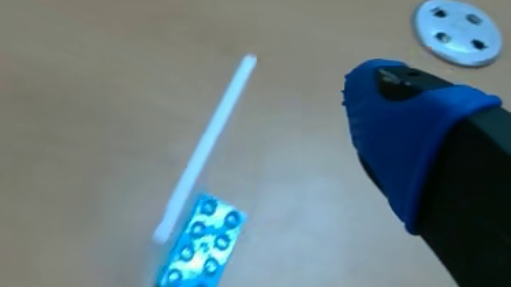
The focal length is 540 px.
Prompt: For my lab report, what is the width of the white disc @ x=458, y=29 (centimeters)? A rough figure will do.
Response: 8 centimeters

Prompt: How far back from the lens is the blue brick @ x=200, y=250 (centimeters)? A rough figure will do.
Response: 32 centimeters

